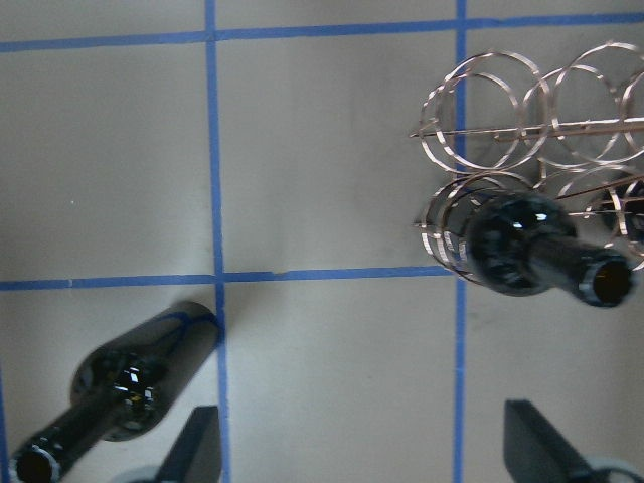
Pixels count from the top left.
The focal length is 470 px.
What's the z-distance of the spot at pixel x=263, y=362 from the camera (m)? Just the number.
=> 0.479
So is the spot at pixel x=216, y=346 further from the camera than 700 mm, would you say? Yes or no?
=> No.
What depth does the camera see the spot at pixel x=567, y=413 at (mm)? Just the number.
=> 479
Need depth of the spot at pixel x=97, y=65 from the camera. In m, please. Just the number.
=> 0.455
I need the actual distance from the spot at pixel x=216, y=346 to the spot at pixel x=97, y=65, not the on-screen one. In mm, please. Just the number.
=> 303
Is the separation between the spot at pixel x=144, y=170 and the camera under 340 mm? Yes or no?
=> No.
